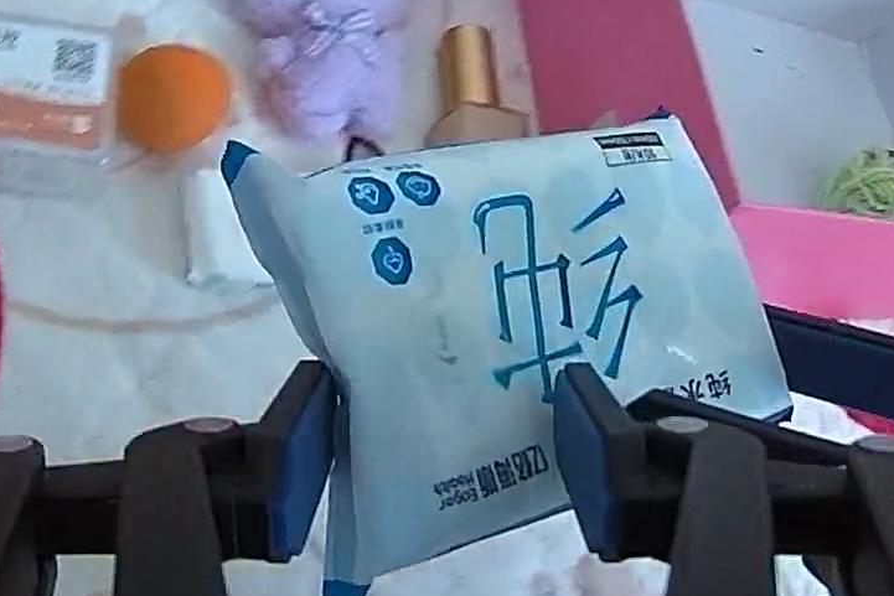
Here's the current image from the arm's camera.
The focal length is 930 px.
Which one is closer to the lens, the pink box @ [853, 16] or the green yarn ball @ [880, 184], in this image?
The green yarn ball
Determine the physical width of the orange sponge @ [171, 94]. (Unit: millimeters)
43 mm
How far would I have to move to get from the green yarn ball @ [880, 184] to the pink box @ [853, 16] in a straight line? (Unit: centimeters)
16.9 cm
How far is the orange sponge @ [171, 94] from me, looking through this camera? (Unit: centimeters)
32.6 cm
